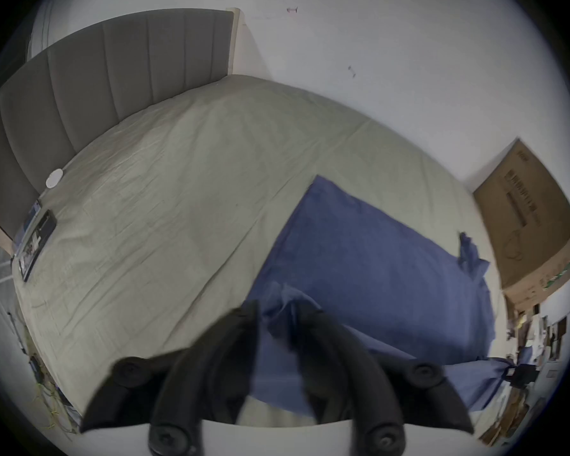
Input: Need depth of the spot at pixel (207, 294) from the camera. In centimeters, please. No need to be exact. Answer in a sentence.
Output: The spot at pixel (207, 294) lies at roughly 18 cm from the camera.
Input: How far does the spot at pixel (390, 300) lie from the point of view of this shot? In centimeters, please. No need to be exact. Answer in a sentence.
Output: The camera sees the spot at pixel (390, 300) at a depth of 22 cm.
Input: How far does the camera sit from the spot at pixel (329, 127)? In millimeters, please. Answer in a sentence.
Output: In this image, the depth of the spot at pixel (329, 127) is roughly 469 mm.
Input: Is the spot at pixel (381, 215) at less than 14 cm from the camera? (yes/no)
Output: no
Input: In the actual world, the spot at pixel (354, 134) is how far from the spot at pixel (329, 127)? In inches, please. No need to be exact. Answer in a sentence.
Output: The 3D distance between the spot at pixel (354, 134) and the spot at pixel (329, 127) comes to 3 in.
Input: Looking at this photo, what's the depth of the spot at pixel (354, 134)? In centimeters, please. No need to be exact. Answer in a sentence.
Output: The camera sees the spot at pixel (354, 134) at a depth of 49 cm.
